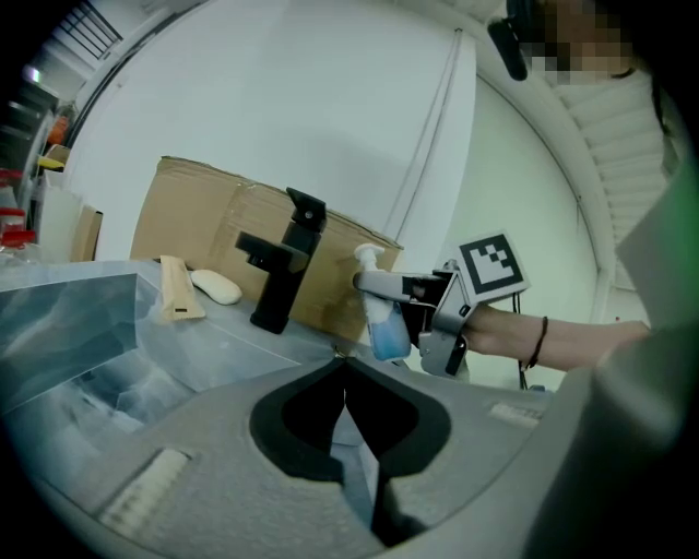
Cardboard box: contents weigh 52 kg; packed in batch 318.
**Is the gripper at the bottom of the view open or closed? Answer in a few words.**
Closed, tips together

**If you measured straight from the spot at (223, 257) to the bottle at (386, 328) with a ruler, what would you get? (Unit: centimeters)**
29.9 centimeters.

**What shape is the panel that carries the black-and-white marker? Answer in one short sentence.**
The panel is roughly square.

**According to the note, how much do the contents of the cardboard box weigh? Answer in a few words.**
52 kg

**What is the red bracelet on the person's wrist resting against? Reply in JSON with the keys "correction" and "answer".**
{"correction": "The bracelet is black, not red.", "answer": "The person's skin"}

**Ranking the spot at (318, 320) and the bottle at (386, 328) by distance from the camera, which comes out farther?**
The spot at (318, 320).

